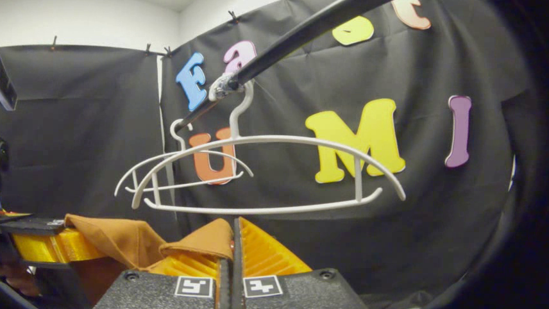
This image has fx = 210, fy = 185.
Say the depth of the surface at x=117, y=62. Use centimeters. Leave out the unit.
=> 87.8
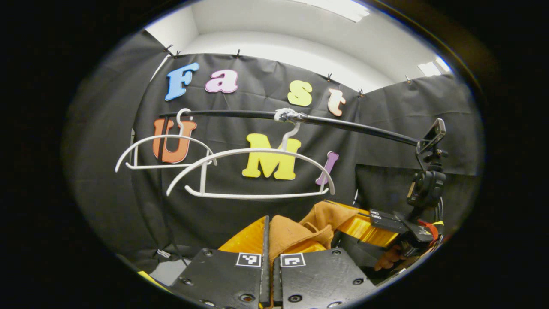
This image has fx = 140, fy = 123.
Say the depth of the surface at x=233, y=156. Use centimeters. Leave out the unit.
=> 78.0
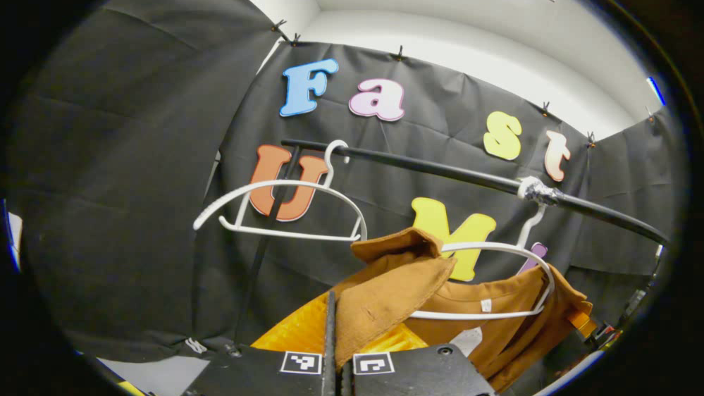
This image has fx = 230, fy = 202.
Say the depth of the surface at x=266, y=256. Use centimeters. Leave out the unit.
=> 81.5
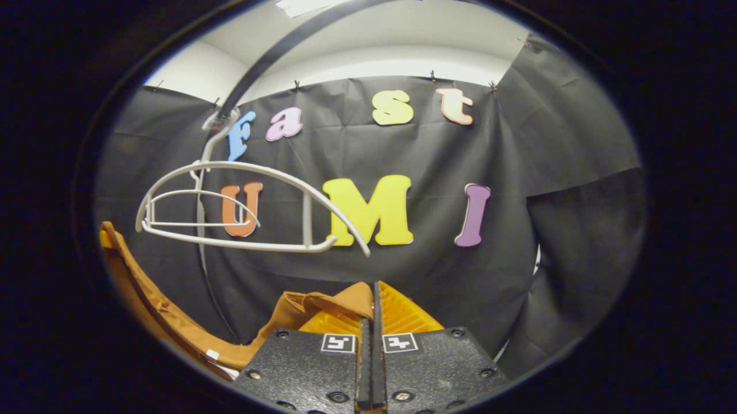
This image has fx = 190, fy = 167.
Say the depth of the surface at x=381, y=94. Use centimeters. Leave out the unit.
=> 79.2
